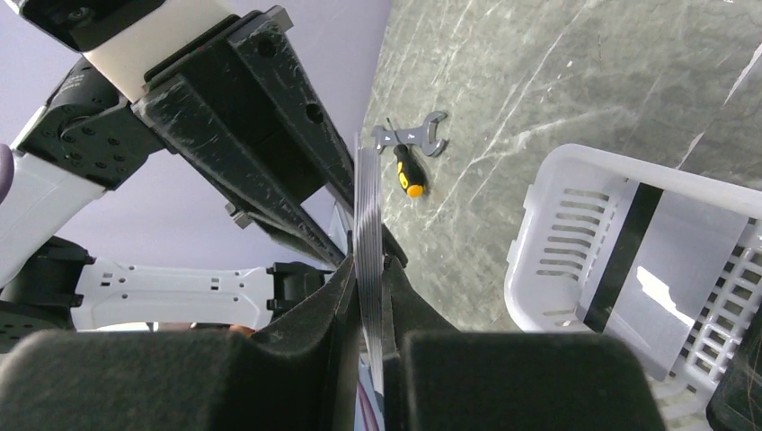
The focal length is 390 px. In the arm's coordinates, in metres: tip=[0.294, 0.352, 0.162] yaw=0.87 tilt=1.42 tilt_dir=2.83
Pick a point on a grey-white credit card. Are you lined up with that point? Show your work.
Grey-white credit card: pixel (660, 264)
Going straight down, the gripper lands at: (632, 277)
Offset right in the image ≈ 0.015 m
Offset up in the image ≈ 0.004 m
Image right, in the arm's axes = (cos(yaw), sin(yaw)) = (cos(0.87), sin(0.87)) = (0.645, 0.764)
Image up, in the arm's axes = (-sin(yaw), cos(yaw)) = (-0.764, 0.645)
Move = offset right · image right + offset up · image up = 0.015 · (0.645, 0.764) + 0.004 · (-0.764, 0.645) = (0.007, 0.014) m
Goal = tip + move = (0.294, 0.352) + (0.007, 0.014) = (0.301, 0.366) m
Distance to move = √(0.007² + 0.014²) = 0.016 m
Lined up (within 0.02 m)? 0.016 < 0.02, so yes
